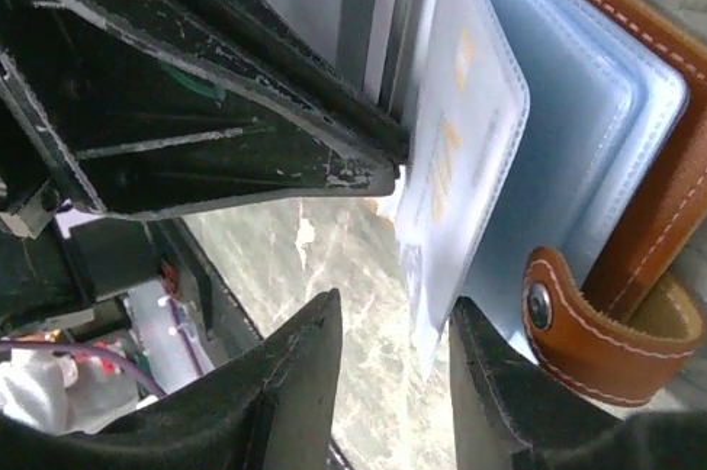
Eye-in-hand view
left or right for the card holder at pixel column 611, row 324

Right.

Depth to the card holder at pixel column 611, row 324, please.

Approximately 11.1 cm.

